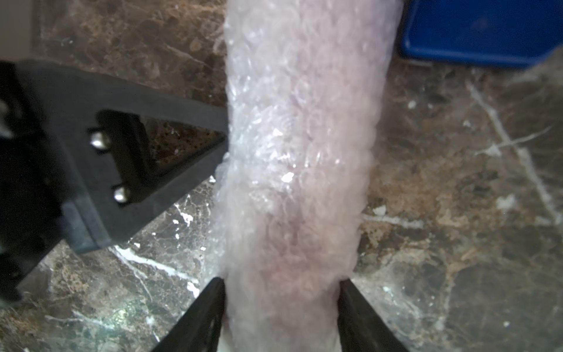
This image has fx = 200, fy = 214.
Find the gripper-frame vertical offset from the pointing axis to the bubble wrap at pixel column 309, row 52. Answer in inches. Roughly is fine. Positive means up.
4
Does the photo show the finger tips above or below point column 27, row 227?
below
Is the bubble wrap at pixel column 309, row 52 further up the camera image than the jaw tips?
yes
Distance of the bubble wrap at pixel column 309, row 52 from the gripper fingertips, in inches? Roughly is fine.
4
